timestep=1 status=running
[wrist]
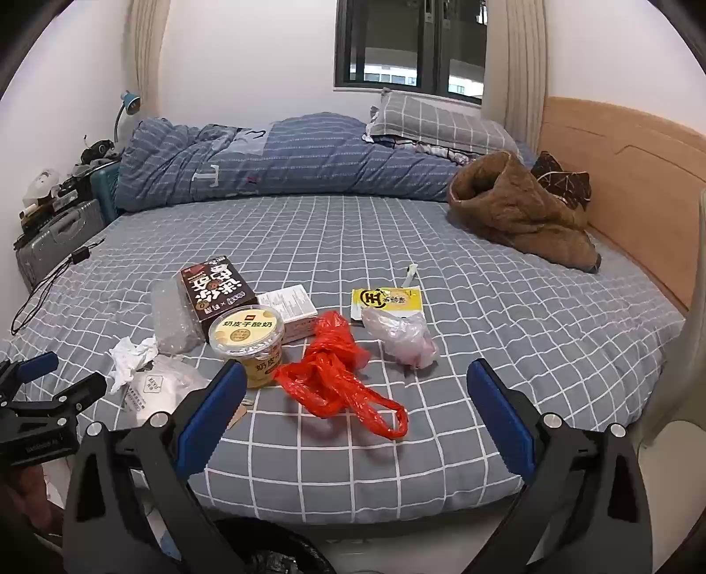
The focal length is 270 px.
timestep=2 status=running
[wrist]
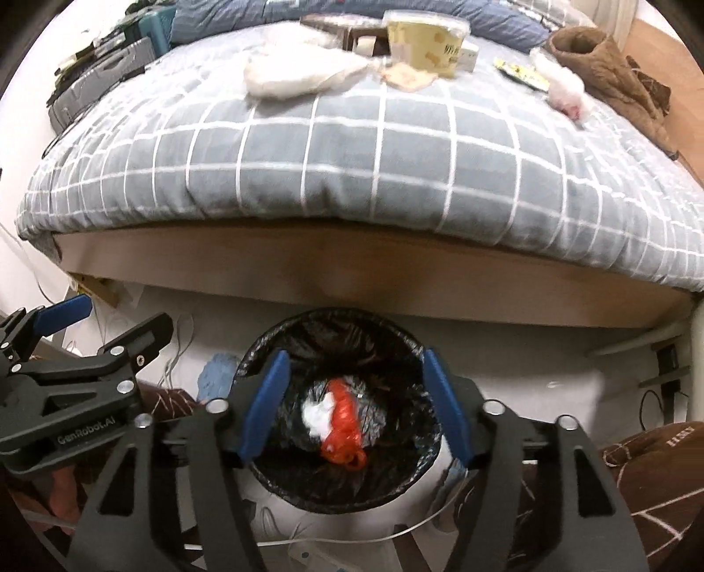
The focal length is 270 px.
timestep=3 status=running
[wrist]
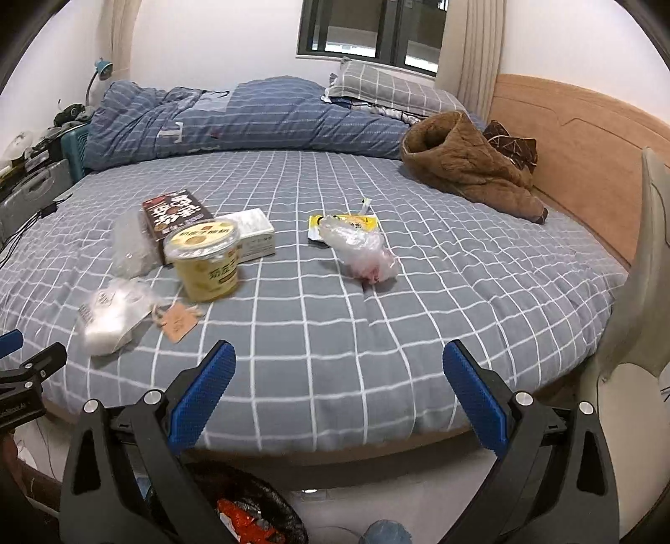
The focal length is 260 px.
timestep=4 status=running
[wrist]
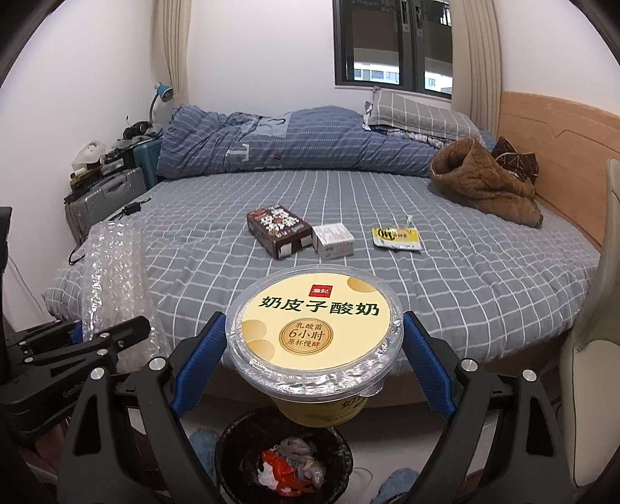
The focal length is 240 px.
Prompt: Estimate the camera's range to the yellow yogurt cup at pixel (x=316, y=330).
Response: 10.3 centimeters.

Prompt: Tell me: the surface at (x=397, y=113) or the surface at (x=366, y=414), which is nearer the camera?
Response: Closer: the surface at (x=366, y=414)

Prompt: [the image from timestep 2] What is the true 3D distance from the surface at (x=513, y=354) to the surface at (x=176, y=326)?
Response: Straight line: 89.8 centimeters.

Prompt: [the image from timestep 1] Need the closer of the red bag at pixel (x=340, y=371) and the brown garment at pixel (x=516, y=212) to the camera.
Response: The red bag is nearer the lens.

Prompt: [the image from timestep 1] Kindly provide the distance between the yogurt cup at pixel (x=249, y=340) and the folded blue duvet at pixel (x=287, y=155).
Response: approx 79.6 centimeters

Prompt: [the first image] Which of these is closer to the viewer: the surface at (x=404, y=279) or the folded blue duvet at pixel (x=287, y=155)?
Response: The nearer one is the surface at (x=404, y=279).

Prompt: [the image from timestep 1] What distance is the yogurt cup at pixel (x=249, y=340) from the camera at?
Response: It's 25.1 centimeters away.

